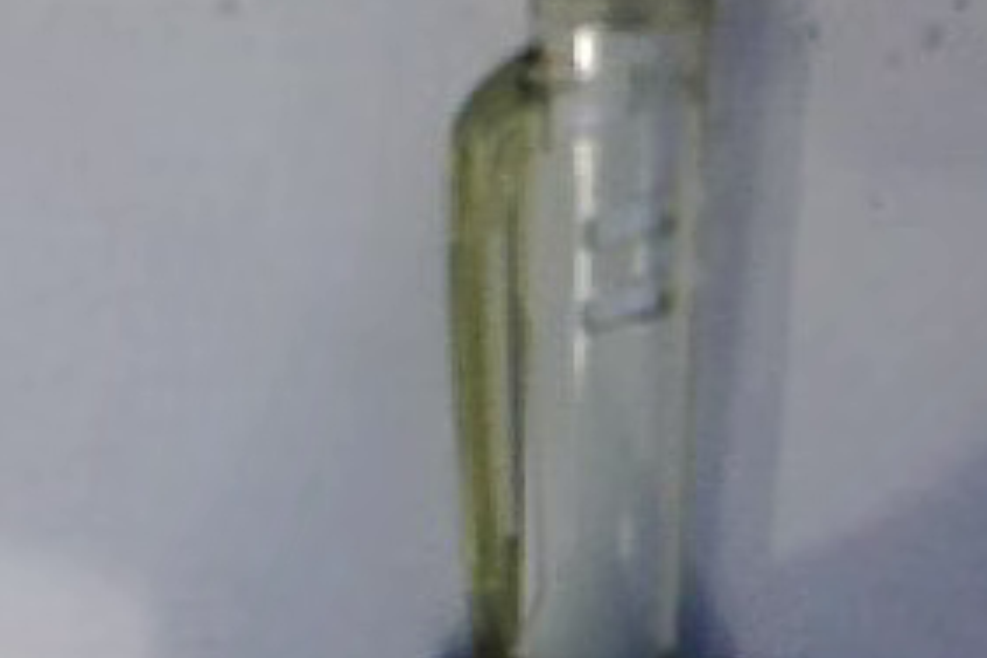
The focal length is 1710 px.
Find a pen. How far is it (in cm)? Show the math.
Position in the image: (579, 138)
Edge pixels: (467, 502), (684, 513)
Size in pixels = sqrt((684 - 467)**2 + (513 - 502)**2) = 217 px
True size ~ 1.4 cm
Distance = focal length * true size / size in pixels = 1710 * 1.4 / 217 = 11.0 cm
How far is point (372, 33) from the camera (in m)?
0.11
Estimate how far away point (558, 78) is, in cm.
10.3
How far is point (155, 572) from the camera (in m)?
0.12
